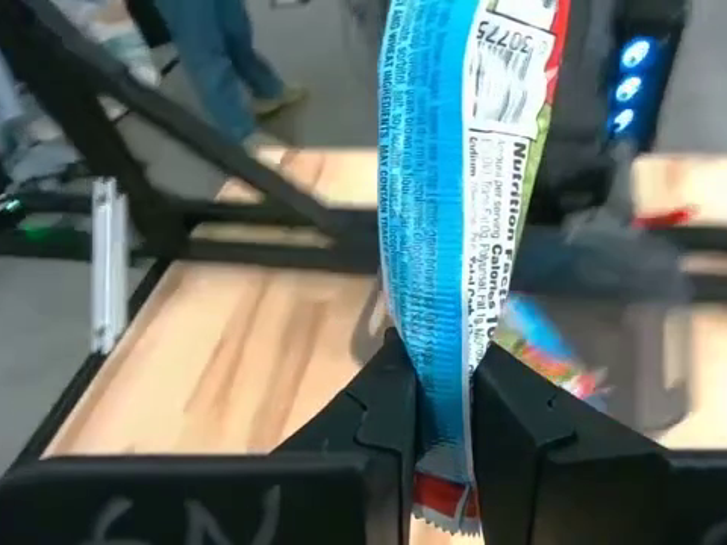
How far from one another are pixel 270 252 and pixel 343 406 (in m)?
0.422

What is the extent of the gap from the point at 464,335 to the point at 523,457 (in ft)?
0.081

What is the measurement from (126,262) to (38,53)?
0.602 ft

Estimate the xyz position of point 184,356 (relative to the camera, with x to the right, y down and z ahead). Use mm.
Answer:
(-153, 72, 433)

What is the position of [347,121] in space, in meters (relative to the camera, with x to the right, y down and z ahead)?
(-0.063, -0.634, 2.078)

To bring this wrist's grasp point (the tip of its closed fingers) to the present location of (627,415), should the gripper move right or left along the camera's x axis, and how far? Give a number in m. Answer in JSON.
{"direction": "right", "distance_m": 0.159}

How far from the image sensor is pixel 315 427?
0.064 metres

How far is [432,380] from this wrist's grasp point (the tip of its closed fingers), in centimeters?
2.2

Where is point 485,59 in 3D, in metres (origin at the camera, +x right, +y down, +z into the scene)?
(0.020, -0.034, 0.077)

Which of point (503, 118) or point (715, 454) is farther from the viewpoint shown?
point (503, 118)

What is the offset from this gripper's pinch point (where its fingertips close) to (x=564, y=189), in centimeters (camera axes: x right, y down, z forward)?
(11.1, -7.1, 20.0)

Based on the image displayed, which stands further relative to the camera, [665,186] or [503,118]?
[665,186]

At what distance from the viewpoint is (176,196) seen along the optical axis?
0.517 meters

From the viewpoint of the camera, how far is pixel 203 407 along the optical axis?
15.55 inches

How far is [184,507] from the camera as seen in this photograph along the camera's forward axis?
3.7 centimetres

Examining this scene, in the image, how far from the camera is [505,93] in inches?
3.17

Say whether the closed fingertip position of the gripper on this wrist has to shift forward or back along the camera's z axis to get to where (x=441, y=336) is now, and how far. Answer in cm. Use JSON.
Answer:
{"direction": "back", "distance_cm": 2.4}

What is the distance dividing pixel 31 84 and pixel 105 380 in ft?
0.782

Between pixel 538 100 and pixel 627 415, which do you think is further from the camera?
pixel 627 415

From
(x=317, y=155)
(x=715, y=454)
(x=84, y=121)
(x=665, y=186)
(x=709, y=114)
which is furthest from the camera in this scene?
(x=709, y=114)

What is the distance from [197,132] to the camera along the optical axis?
37.9 cm

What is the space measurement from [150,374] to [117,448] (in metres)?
0.063

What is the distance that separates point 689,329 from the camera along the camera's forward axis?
0.351 meters

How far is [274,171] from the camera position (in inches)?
15.70

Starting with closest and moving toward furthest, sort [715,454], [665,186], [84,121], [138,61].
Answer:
[715,454], [84,121], [665,186], [138,61]

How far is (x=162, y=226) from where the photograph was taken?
485mm

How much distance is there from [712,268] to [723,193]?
0.332 ft
